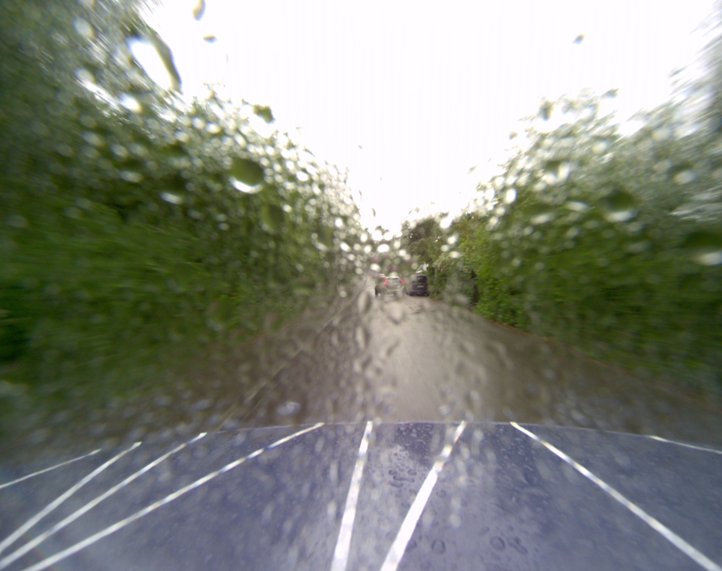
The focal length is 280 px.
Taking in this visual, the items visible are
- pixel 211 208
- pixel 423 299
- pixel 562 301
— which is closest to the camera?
pixel 562 301

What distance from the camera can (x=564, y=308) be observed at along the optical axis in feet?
18.2

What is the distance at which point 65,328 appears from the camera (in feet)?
10.5

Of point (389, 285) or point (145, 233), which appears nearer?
point (145, 233)

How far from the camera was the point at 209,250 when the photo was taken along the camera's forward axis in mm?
6560

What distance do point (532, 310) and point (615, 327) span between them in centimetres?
234

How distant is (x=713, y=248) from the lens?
2892 millimetres

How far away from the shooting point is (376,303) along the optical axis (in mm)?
17896

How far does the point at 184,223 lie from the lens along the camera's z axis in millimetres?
6538

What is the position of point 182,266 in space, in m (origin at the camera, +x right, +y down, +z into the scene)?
(-3.18, -0.34, 5.12)

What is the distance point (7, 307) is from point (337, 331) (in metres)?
7.07

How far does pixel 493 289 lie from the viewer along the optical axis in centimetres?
911

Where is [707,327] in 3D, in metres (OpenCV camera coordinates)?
(4.04, 0.49, 3.10)

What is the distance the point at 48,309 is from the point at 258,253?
4556 millimetres

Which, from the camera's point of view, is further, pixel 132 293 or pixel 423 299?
pixel 423 299

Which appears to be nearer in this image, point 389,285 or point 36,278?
point 36,278

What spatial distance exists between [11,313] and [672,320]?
724 cm

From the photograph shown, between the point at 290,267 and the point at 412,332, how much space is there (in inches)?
189

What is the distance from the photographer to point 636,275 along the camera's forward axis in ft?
13.2

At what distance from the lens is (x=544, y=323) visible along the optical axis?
6.21 metres

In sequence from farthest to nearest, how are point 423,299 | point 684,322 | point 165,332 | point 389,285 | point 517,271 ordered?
point 389,285 > point 423,299 > point 517,271 > point 165,332 > point 684,322

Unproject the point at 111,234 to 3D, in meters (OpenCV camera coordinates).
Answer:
(-3.87, -0.79, 4.48)

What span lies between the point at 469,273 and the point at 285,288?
25.6ft
